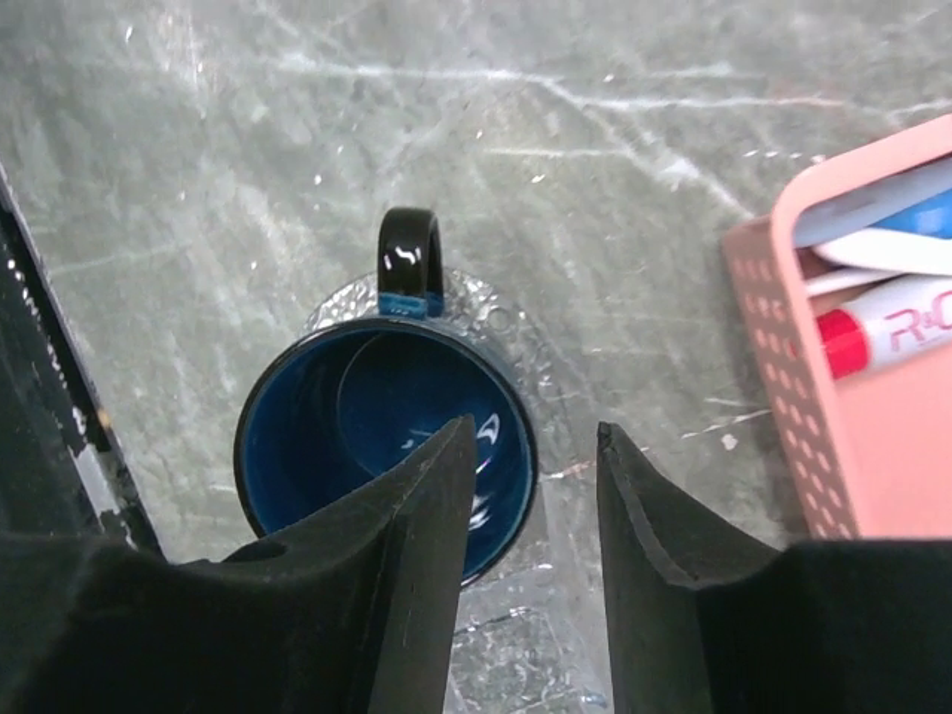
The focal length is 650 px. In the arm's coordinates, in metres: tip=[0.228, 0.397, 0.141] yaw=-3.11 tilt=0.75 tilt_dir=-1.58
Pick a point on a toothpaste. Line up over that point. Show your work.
Toothpaste: at (920, 311)
Spot straight below the gripper: (533, 361)
Error right in the image ≈ 0.152 m
Error up in the image ≈ 0.023 m
Image right, in the arm's axes = (cos(yaw), sin(yaw)) = (cos(-3.11), sin(-3.11)) = (-1.000, -0.032)
Image up, in the arm's axes = (-sin(yaw), cos(yaw)) = (0.032, -1.000)
Move = error right × image right + error up × image up = 0.152 × (-1.000, -0.032) + 0.023 × (0.032, -1.000) = (-0.151, -0.028) m
New position = tip + move = (0.228, 0.397) + (-0.151, -0.028) = (0.077, 0.369) m
Distance to move = √((-0.151)² + (-0.028)²) = 0.154 m
Lined up before moving (within 0.02 m)? 0.154 ≥ 0.02, so no
